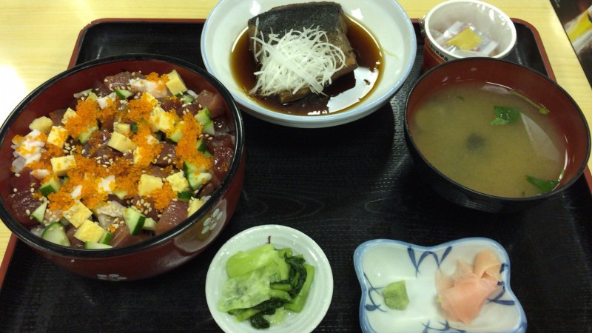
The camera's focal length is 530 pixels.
Looking at the bok choy pickle and the shredded white daikon, what sits nearer the lens is the bok choy pickle.
Between the dark brown sauce and the pink pickled ginger, the greater distance from the camera belongs to the dark brown sauce.
The miso soup appears at a camera distance of 0.355 metres.
Of the surface at column 40, row 55 and the surface at column 549, row 109, nearest the camera position is the surface at column 549, row 109.
